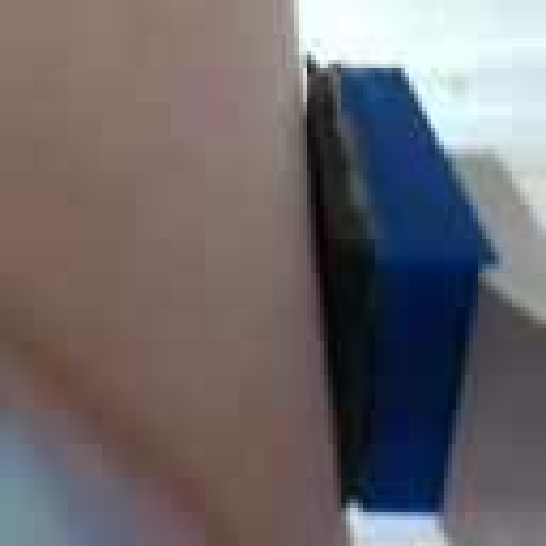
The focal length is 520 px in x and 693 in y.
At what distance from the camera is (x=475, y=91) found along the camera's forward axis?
0.211m

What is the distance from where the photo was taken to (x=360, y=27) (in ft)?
0.656

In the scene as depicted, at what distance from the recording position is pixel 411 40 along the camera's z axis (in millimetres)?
202

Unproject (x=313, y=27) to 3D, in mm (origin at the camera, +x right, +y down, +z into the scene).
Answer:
(15, -69, 201)

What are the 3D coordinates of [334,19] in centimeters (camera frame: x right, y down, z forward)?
(2.3, -7.1, 19.9)

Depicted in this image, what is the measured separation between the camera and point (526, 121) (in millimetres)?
216

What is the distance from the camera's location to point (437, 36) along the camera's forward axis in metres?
0.202

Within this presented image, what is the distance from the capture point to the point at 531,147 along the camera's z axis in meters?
0.221

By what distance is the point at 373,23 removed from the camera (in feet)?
0.654

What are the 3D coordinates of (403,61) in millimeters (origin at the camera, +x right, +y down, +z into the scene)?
(50, -61, 206)

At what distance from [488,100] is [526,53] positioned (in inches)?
0.71

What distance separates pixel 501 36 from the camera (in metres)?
0.201

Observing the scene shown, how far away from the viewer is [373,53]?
0.204 metres
